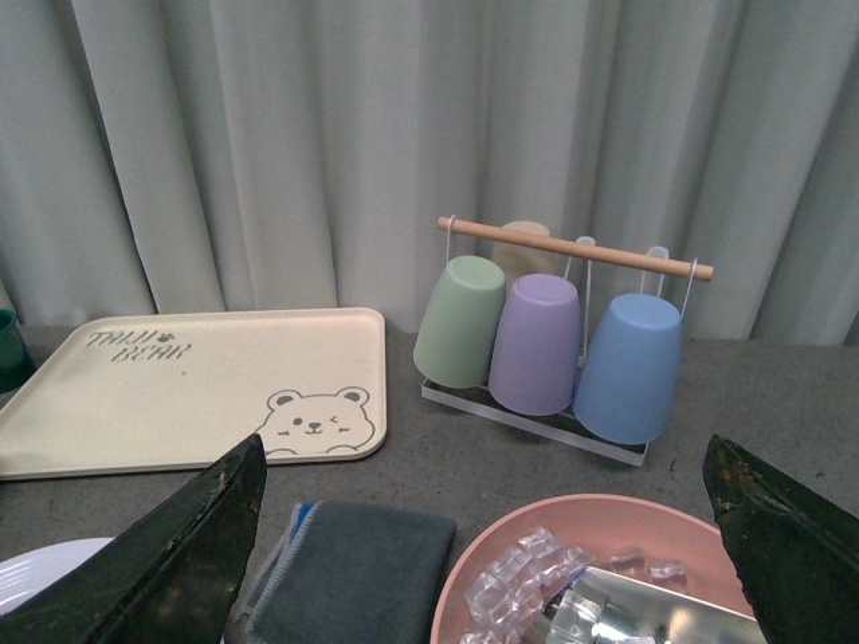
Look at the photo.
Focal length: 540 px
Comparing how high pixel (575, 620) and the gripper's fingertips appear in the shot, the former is lower.
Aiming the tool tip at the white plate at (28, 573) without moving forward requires 282mm to the left and 255mm down.
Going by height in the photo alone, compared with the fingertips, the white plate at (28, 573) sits lower.
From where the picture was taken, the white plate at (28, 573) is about 361mm away.
